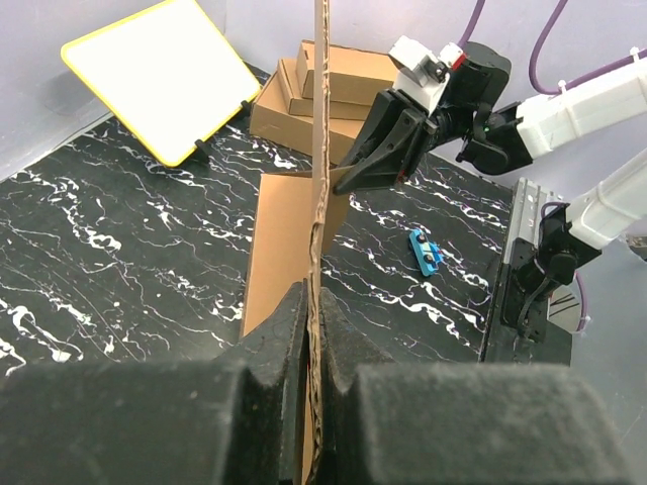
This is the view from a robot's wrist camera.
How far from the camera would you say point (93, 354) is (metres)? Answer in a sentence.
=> I'd say 0.439 m.
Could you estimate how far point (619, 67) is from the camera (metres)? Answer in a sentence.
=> That's 0.399 m.
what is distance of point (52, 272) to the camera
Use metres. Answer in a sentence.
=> The camera is 0.486 m from point (52, 272).
